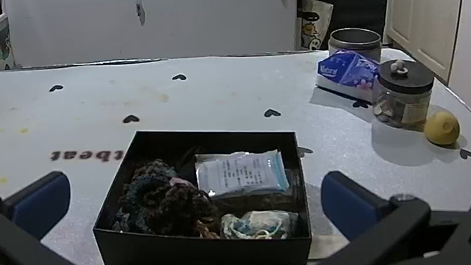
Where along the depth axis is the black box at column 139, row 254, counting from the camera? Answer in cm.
32.7 cm
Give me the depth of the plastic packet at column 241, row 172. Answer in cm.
41.4 cm
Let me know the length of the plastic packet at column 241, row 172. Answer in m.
0.095 m
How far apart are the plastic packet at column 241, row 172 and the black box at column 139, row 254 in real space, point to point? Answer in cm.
14.5 cm
